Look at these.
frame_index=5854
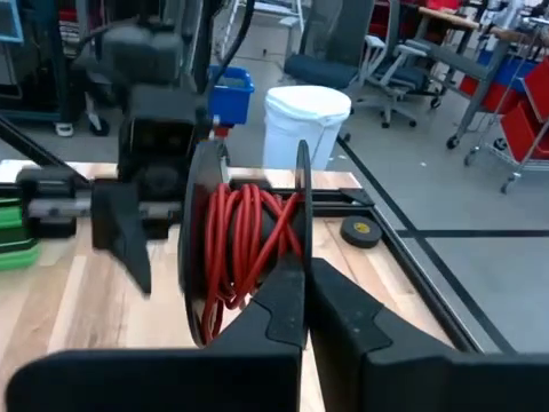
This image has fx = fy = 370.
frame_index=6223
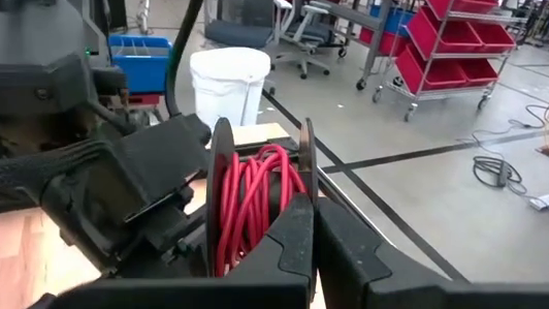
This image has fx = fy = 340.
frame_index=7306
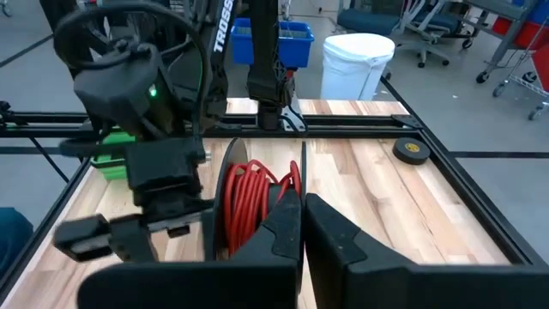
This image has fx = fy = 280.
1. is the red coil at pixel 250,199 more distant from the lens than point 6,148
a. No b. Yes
a
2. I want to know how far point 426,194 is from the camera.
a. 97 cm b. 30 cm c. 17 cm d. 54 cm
d
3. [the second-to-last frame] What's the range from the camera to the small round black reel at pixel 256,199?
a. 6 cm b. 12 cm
b
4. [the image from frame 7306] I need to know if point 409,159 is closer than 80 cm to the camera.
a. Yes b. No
a
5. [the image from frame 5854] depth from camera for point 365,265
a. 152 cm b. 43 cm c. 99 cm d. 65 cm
d
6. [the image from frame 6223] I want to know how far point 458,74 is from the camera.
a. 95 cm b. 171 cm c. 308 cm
c
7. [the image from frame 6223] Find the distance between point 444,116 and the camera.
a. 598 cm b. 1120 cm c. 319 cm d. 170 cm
c
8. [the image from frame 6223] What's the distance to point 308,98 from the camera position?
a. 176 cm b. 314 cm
b
